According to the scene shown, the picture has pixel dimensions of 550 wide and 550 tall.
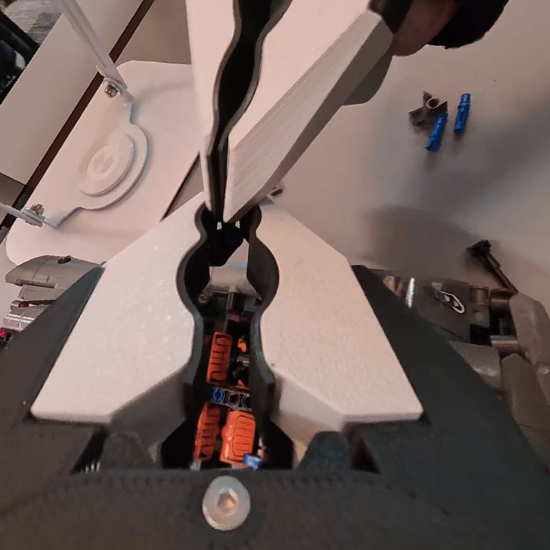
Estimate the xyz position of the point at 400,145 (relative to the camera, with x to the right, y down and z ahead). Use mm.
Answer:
(72, -79, 235)

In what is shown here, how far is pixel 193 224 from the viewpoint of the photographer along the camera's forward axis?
107 millimetres

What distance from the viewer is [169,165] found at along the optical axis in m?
0.294

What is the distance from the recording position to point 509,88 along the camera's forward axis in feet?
0.728

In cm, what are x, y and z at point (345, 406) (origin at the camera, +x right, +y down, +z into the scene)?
(1.1, 2.1, 6.9)

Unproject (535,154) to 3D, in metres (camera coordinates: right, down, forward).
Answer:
(0.128, -0.063, 0.208)

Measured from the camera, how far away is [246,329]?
19.6 cm

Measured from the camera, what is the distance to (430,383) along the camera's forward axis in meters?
0.074

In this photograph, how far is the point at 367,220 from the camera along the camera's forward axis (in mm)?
228

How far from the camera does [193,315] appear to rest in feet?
0.266

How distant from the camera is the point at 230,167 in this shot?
104 millimetres

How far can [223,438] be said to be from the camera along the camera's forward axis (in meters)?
0.190

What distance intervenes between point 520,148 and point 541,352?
11.6cm

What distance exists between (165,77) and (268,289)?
0.311m
